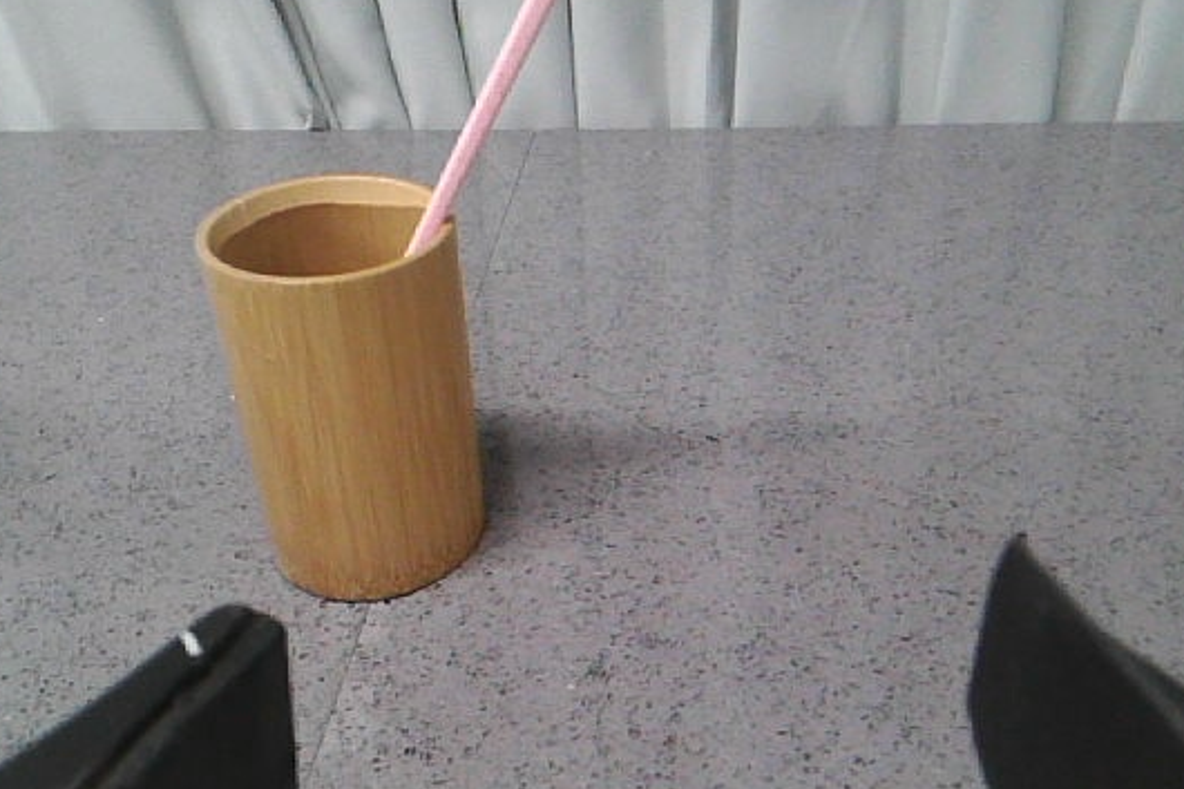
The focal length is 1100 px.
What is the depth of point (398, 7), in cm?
73.9
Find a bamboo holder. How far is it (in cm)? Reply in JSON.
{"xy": [347, 390], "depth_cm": 34.6}
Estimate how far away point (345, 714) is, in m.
0.355
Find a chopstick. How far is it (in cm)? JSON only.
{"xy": [488, 108], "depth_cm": 33.5}
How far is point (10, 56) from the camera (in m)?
0.783
